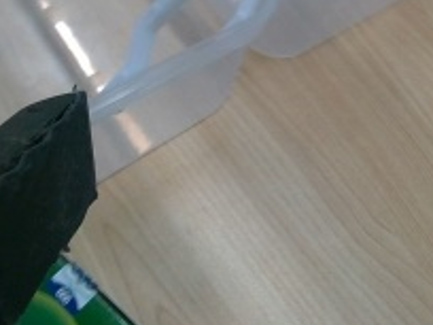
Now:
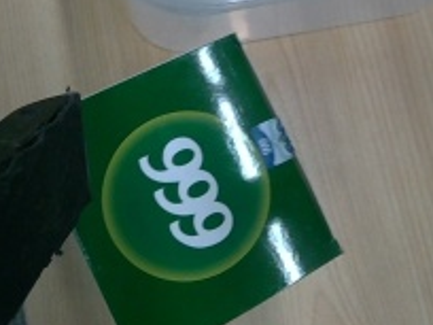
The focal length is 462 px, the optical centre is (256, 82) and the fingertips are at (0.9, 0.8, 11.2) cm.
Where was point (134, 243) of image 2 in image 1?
out of view
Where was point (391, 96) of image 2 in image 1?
[227, 188]
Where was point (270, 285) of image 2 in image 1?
out of view
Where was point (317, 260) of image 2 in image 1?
out of view
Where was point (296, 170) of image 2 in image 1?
[103, 307]
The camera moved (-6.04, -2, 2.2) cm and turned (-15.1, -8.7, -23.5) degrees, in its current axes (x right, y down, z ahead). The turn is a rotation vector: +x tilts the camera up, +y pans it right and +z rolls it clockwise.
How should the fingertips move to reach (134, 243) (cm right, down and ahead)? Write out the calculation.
In image 1: out of view, so can't triangulate
Depth by eye ≈ 14.8 cm
Right of the camera = (x − centre x) × depth ÷ focal length = (134 − 256) × 14.8 ÷ 462 = -3.9 cm
Down from the camera = (y − centre y) × depth ÷ focal length = (243 − 82) × 14.8 ÷ 462 = 5.2 cm
From the fingertips = (right, down, depth) − fingertips = (-3.9, 5.2, 14.8) − (0.9, 0.8, 11.2) = (-4.8, 4.4, 3.6) cm
If I closed now, would that point be between the fingertips? no
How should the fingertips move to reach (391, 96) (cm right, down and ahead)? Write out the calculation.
In image 1: (227, 188)
Lens distortion: small
Corrected for the turn = (227, 188) rotated by (15.1, 8.7, 23.5) degrees = (281, 62)
Disparity in x = 281 − 391 = -110 px
Pixels from centre = 281 − 256 = 25 px
Depth = (focal length × move right − pixels from centre × move ahead) ÷ disparity = (462 × (-6.04) − 25 × 2.2) ÷ (-110) = (-2790.48 − 55) ÷ (-110) = -2845.48 ÷ (-110) = 25.9 cm
Right of the camera = (x − centre x) × depth ÷ focal length = (391 − 256) × 25.9 ÷ 462 = 7.6 cm
Down from the camera = (y − centre y) × depth ÷ focal length = (96 − 82) × 25.9 ÷ 462 = 0.8 cm
From the fingertips = (right, down, depth) − fingertips = (7.6, 0.8, 25.9) − (0.9, 0.8, 11.2) = (6.7, 0.0, 14.7) cm
If I closed now, would that point be between the fingertips? no
